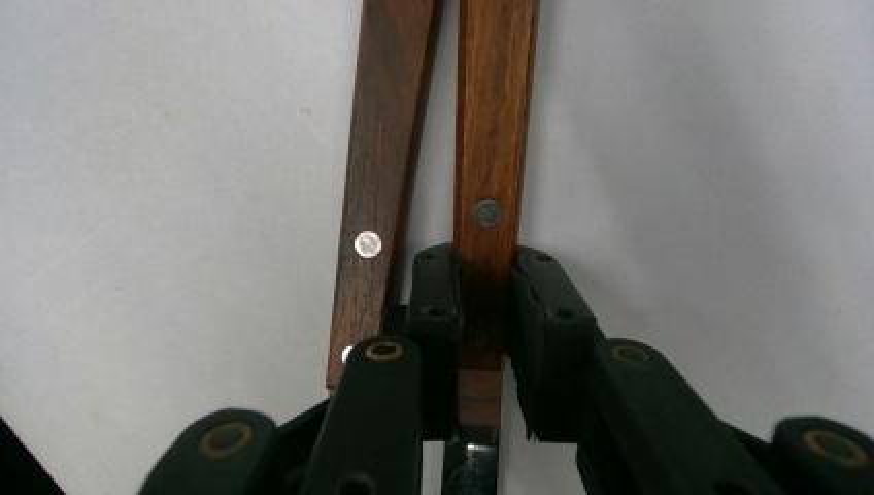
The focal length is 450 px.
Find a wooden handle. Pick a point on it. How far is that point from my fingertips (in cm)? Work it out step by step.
Where the fingertips would meet: pixel (472, 273), depth ≈ 11.2 cm
Wooden handle: pixel (398, 21), depth ≈ 8.7 cm
Ahead = object depth − fingertip depth = 8.7 − 11.2 = -2.5 cm
Right of the fingertips ≈ -1.6 cm
Down from the fingertips ≈ -5.1 cm
Distance = √(ahead² + right² + down²) = √((-2.5)² + (-1.6)² + (-5.1)²) = 5.9 cm
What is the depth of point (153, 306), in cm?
11.1
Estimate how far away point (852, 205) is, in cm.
10.1
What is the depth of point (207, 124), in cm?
10.3
